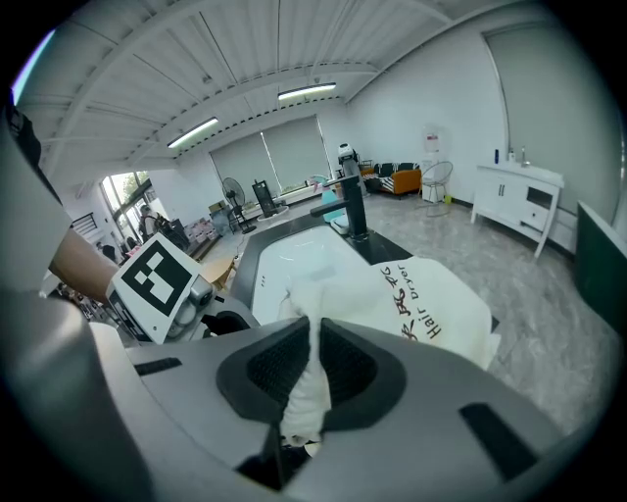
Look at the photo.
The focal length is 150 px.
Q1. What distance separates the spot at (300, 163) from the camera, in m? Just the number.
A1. 4.179

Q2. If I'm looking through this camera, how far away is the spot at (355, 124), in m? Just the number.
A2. 3.538

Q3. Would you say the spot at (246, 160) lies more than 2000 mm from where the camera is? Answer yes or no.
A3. yes

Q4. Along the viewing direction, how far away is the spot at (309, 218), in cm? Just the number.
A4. 74.0

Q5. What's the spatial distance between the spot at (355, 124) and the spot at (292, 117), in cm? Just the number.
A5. 184.2

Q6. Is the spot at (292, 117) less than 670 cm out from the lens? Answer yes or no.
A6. yes

